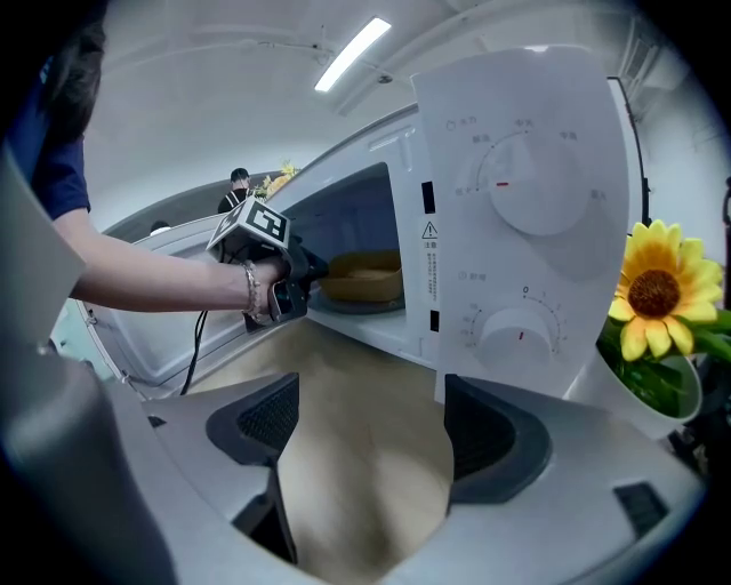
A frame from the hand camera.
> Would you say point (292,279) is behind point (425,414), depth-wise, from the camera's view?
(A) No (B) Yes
(B) Yes
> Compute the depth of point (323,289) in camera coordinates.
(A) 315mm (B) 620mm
(A) 315mm
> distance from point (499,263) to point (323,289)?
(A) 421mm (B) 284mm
(B) 284mm
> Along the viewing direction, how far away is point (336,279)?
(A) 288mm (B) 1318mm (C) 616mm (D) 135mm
(A) 288mm
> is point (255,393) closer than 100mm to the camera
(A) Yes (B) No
(A) Yes
